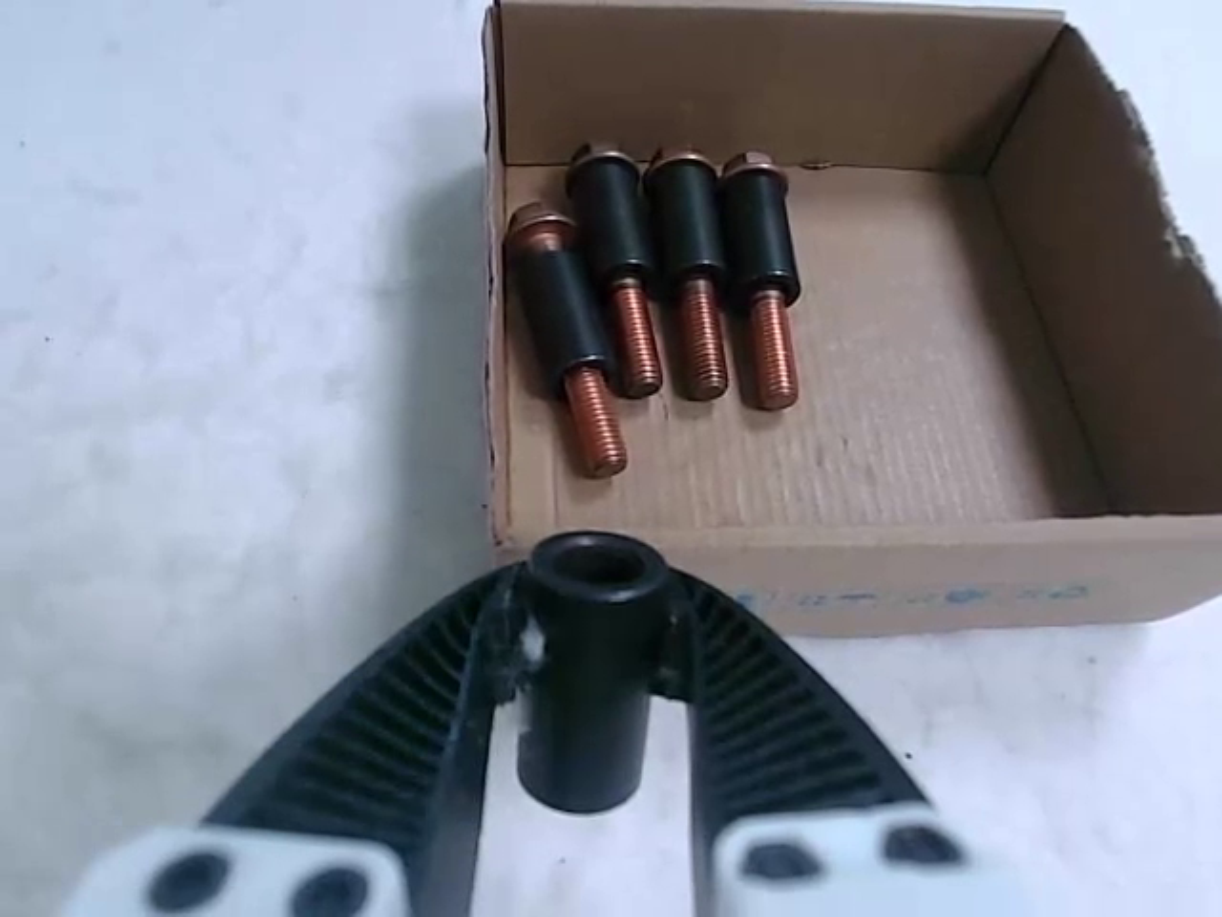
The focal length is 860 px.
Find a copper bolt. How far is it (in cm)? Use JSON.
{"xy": [770, 316], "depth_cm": 21.7}
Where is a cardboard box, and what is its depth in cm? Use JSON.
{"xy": [995, 453], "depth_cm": 21.5}
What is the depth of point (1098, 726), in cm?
18.3
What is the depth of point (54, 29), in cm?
26.5
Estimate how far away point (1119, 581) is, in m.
0.170
